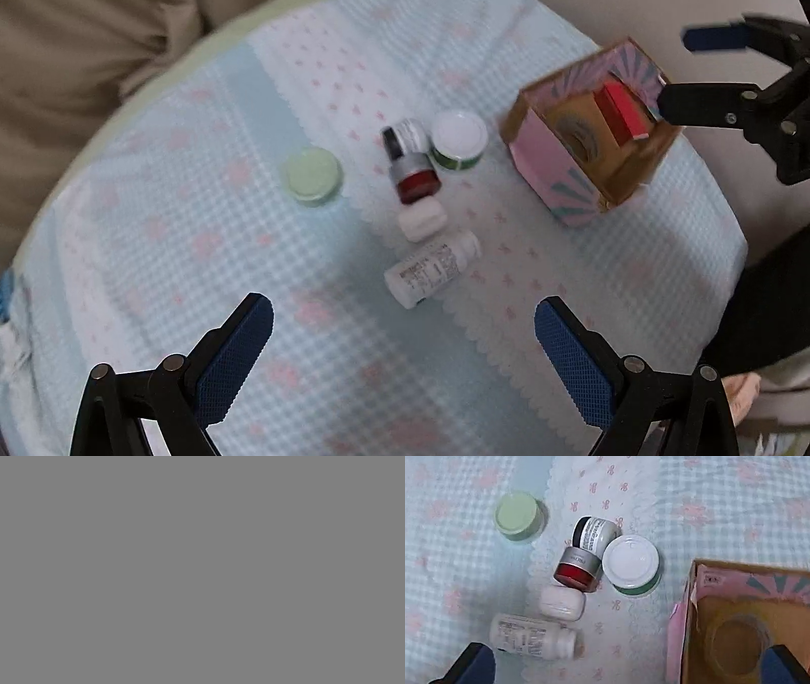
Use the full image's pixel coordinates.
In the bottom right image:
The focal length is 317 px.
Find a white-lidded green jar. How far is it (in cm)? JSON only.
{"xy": [631, 564], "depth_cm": 36.6}
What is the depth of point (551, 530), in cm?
43.4
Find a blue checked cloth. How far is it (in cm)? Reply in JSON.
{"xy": [728, 463], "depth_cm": 46.0}
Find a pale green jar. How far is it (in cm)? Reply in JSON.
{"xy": [518, 516], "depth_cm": 40.7}
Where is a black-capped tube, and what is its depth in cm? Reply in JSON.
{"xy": [595, 532], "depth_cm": 38.5}
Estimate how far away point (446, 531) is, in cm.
44.0
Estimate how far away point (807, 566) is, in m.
0.394
